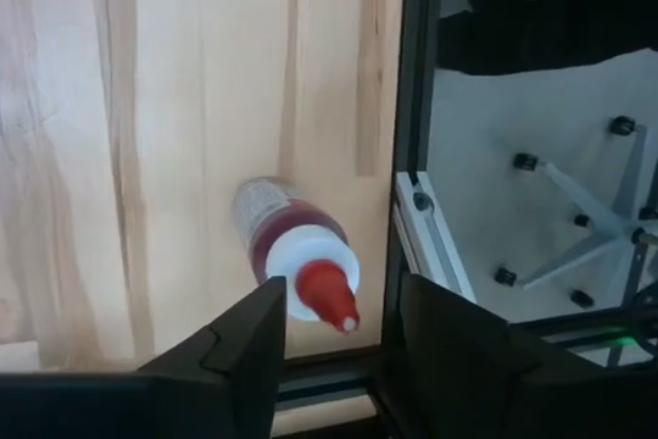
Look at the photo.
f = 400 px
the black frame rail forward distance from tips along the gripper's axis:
13.6 cm
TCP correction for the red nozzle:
left by 0.5 cm, then down by 0.2 cm
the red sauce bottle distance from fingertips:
3.1 cm
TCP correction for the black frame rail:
right by 4.6 cm, then up by 3.3 cm
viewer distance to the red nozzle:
11.2 cm
